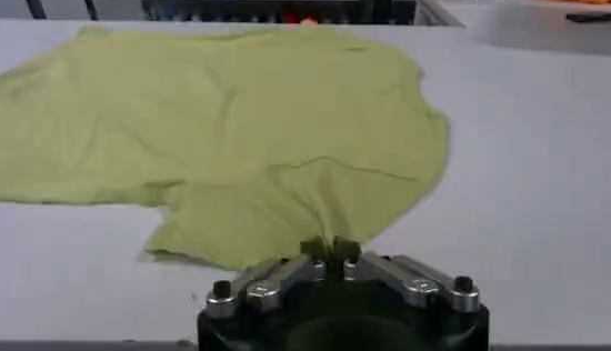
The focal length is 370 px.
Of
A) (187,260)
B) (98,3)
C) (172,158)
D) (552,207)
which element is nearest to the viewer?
(187,260)

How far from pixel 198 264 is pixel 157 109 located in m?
0.225

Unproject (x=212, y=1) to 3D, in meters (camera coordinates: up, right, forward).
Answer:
(0.700, -0.372, 1.486)

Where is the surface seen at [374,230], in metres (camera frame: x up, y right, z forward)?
(-0.038, 0.048, 0.251)

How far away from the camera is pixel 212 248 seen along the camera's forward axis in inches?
9.38

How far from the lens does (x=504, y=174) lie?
0.301 metres

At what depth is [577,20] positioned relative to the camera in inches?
27.97

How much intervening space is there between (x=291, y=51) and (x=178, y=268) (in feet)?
1.250

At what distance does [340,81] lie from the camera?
0.449m

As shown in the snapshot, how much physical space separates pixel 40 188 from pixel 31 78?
25.0 cm

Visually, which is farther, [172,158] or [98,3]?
[98,3]

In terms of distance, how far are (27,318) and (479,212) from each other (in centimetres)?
28.9

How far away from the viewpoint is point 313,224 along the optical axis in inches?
9.89

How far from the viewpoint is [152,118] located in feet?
1.248

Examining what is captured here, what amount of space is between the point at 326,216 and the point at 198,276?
9.0cm

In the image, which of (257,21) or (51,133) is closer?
(51,133)

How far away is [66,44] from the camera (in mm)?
559

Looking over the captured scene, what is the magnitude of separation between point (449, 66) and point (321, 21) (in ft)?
3.577

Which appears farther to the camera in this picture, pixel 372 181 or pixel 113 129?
pixel 113 129

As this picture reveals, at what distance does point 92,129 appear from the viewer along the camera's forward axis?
36.4 cm

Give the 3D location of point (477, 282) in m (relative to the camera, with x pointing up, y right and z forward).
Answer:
(-0.064, 0.103, 0.216)

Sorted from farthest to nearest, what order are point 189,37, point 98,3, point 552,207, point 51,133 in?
point 98,3
point 189,37
point 51,133
point 552,207

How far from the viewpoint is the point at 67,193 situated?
0.290m
